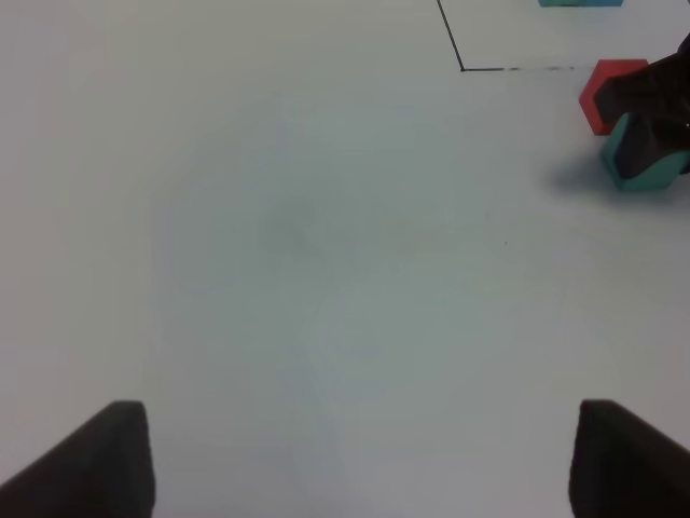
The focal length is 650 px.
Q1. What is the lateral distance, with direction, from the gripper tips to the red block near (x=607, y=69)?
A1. Right 0.188 m

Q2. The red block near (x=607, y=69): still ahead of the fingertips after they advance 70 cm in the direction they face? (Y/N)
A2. N

